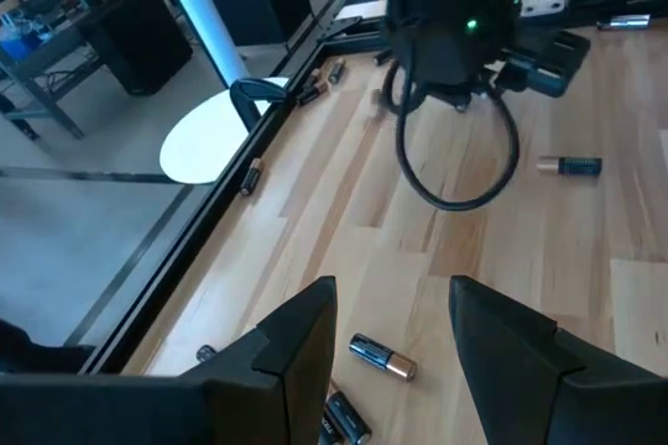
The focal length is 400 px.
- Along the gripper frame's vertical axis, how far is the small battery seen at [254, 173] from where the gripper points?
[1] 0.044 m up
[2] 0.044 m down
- [2] 0.044 m down
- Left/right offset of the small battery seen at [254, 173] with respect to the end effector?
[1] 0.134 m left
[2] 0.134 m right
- [1] 0.134 m left
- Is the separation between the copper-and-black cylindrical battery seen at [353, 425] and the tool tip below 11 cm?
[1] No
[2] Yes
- [1] No
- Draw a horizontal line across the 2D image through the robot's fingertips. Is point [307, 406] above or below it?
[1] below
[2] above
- [1] below
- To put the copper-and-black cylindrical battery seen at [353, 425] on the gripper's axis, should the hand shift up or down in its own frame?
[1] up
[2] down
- [2] down
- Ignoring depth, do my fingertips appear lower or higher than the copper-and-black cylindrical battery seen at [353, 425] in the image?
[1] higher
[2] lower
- [1] higher
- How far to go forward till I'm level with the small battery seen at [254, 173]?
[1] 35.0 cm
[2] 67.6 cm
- [1] 35.0 cm
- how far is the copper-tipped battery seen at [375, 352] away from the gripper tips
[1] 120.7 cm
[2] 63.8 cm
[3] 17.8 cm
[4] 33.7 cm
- [3] 17.8 cm
